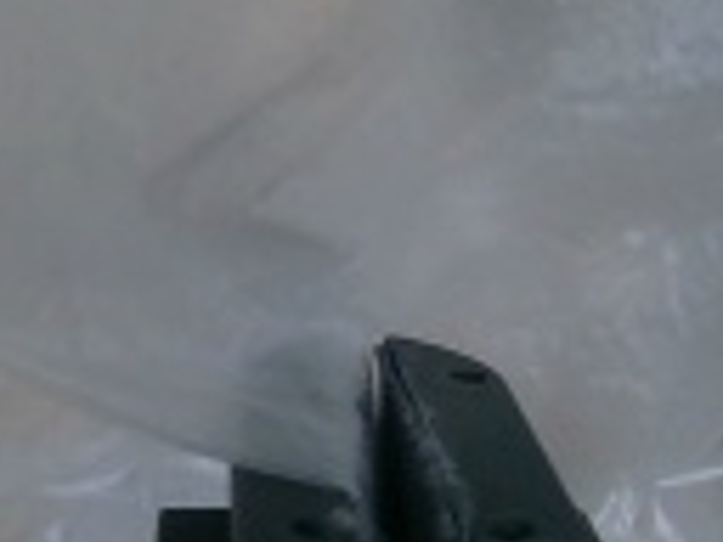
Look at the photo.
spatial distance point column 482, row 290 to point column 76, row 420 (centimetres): 4.8
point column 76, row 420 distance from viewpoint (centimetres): 13.4
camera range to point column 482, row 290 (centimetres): 14.2
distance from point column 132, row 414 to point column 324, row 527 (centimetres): 4.8
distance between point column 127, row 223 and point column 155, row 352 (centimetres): 2.0
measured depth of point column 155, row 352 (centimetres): 13.3
